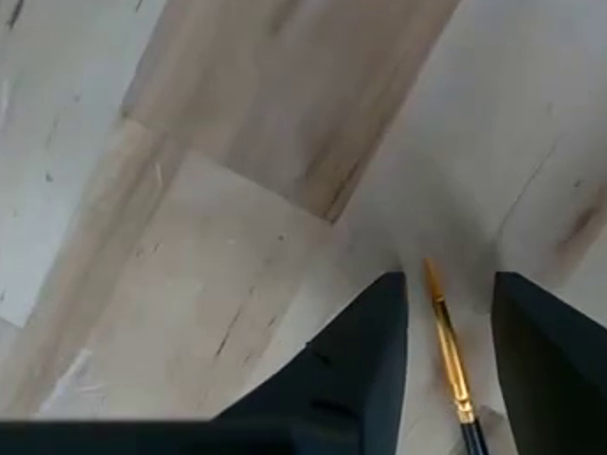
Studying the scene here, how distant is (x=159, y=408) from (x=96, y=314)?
0.076 ft

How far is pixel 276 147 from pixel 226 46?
0.063 ft

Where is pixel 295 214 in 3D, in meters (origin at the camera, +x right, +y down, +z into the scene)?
(-0.001, -0.003, 0.108)

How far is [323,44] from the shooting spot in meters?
0.098

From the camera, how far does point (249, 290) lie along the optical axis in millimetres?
114

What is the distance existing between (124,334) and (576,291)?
0.089 m

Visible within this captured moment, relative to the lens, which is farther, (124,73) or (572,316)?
(124,73)

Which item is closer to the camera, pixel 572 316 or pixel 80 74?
pixel 572 316

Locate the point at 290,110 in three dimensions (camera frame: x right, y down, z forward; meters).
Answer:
(-0.002, -0.021, 0.102)

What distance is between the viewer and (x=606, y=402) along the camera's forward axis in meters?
0.057

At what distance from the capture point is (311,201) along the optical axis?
0.107 metres

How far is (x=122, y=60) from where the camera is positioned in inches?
4.13

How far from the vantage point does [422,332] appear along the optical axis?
111mm

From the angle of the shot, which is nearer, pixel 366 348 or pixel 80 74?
pixel 366 348

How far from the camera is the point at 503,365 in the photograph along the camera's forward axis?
93mm

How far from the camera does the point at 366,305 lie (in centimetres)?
8.7

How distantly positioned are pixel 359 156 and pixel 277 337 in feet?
0.131

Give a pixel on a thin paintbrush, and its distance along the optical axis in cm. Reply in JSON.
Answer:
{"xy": [456, 385], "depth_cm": 11.2}
